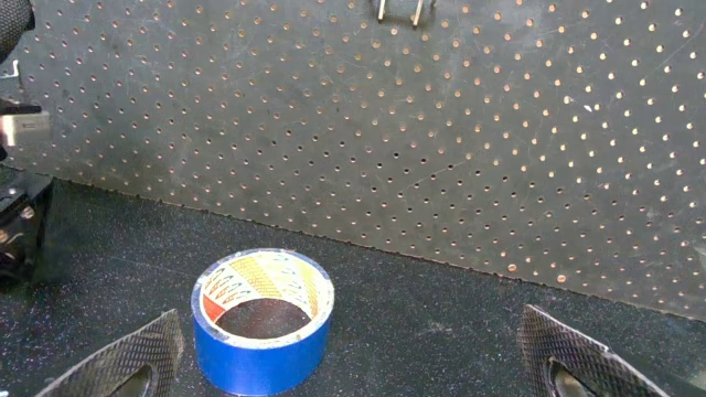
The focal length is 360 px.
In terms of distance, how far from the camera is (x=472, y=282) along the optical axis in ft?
1.17

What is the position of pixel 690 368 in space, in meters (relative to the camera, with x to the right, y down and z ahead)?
(0.287, 0.142, 0.305)

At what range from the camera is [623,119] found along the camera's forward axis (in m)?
0.29

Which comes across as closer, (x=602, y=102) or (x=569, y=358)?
(x=569, y=358)

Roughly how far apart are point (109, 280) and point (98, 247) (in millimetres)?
47

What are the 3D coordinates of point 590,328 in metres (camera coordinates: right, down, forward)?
(0.219, 0.115, 0.328)

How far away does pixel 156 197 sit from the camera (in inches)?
15.26

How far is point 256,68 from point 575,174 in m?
0.30

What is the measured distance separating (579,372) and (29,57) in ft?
1.56

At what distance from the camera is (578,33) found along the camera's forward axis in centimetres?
27.5

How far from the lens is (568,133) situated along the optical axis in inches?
12.03

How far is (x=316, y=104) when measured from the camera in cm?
32.4

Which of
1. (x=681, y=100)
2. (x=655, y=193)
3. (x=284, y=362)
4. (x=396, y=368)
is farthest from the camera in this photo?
(x=655, y=193)

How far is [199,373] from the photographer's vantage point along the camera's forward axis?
9.27 inches

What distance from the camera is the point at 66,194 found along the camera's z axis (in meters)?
0.37

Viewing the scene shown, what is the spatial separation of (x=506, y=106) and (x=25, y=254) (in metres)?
0.39

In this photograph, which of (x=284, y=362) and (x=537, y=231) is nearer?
(x=284, y=362)

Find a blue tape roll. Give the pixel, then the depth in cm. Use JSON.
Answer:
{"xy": [263, 320], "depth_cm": 27.9}
